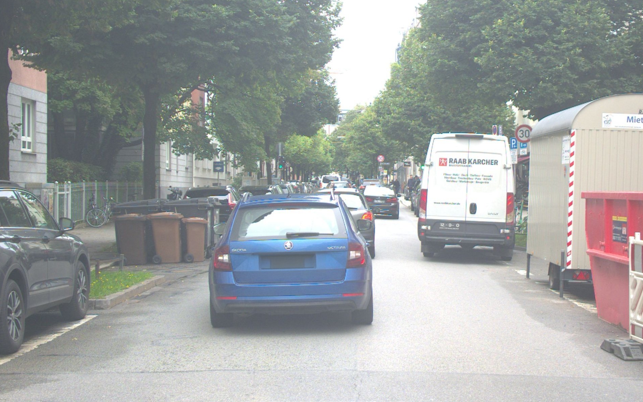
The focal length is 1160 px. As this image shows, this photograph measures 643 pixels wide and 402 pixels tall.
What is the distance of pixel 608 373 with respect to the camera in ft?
32.4

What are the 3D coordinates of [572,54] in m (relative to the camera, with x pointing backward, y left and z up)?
(-28.47, -6.17, 3.58)

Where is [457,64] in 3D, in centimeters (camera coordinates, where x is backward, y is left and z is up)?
(-2975, -350, 350)

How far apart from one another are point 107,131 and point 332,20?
20946 mm

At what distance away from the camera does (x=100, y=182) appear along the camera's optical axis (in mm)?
41783

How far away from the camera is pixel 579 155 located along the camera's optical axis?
644 inches

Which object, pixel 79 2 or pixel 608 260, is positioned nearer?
pixel 608 260

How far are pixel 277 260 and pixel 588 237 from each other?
633 cm

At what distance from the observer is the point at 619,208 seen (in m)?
13.3

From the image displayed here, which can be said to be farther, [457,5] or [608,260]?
[457,5]

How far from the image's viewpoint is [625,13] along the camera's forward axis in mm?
30680

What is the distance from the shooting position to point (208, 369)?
9838 mm

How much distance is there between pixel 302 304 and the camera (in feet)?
37.0

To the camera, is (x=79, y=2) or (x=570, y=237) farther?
(x=79, y=2)

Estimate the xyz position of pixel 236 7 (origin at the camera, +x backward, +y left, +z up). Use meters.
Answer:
(-25.14, 1.84, 4.17)

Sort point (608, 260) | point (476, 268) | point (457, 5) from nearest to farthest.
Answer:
point (608, 260) → point (476, 268) → point (457, 5)

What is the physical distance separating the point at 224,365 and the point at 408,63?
59.5 meters

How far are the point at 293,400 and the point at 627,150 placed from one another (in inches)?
365

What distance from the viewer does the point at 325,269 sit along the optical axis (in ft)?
37.1

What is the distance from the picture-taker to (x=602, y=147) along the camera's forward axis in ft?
52.9

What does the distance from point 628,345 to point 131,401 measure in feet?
16.2

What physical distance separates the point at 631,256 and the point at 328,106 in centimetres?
5509

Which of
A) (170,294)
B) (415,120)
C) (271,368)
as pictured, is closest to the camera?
(271,368)
